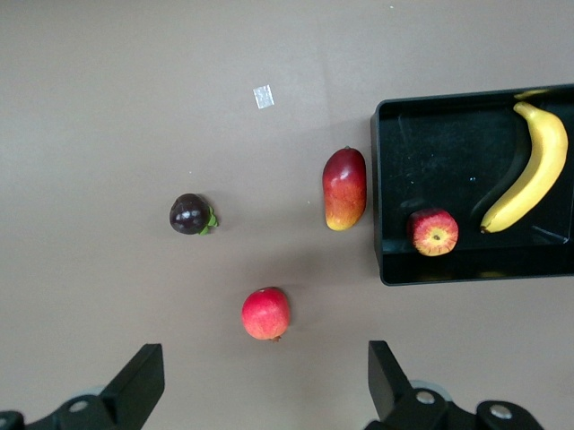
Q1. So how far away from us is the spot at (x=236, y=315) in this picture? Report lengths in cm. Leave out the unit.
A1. 60.4

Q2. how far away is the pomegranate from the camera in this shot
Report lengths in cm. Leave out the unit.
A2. 52.9

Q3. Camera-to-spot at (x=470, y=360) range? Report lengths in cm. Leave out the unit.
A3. 59.6

